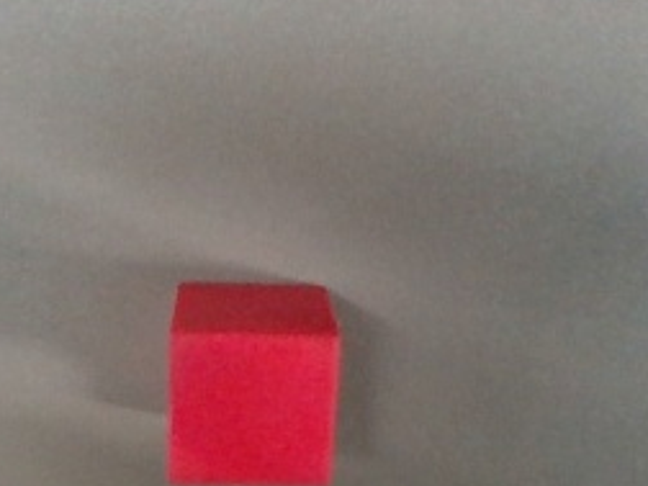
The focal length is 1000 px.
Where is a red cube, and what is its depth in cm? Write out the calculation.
Location: (255, 345)
Edge pixels: (171, 384), (338, 384)
Apparent size = 338 − 171 = 167 px
Actual size ≈ 3.2 cm
Depth = focal length × actual size / apparent size = 1000 × 3.2 / 167 = 19.2 cm
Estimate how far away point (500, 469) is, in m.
0.25
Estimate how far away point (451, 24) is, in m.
0.21
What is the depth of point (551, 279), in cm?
23.3
